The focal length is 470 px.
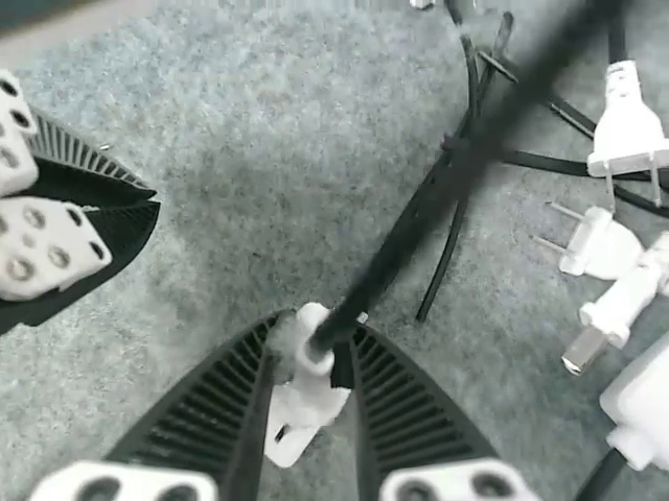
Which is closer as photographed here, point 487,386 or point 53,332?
point 487,386

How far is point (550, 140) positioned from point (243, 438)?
0.512ft

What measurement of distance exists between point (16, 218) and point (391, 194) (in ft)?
0.418

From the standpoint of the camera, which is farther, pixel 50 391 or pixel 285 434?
pixel 50 391

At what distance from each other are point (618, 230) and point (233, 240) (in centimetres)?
14.7

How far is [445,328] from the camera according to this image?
17.6 centimetres

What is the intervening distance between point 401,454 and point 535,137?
0.142 meters

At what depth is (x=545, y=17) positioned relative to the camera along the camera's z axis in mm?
190

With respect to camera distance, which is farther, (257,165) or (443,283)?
(257,165)

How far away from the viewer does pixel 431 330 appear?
17.7 cm

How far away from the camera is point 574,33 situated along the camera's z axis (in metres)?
0.186

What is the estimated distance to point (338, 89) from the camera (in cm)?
20.4

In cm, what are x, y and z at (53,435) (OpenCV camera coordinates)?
(-11.3, 7.8, 19.5)

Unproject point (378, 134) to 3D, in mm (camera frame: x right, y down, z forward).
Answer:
(20, -46, 197)

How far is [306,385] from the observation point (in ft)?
0.412

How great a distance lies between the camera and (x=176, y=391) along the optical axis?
93 millimetres

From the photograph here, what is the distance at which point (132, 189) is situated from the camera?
169 millimetres

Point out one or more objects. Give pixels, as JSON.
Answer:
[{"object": "white two-prong plug", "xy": [295, 412]}]
